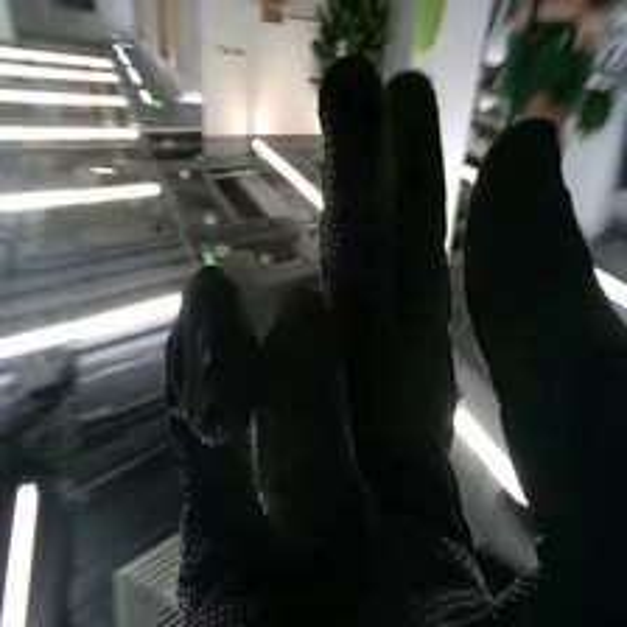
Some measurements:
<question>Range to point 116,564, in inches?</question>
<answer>82.0 inches</answer>
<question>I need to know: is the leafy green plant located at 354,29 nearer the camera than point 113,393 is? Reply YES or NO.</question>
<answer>YES</answer>
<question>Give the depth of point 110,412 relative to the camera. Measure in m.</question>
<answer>2.646 meters</answer>
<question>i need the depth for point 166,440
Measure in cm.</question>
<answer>258.0 centimeters</answer>
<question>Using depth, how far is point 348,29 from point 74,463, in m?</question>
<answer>2.794 meters</answer>
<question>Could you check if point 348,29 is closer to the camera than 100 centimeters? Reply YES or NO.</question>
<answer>NO</answer>
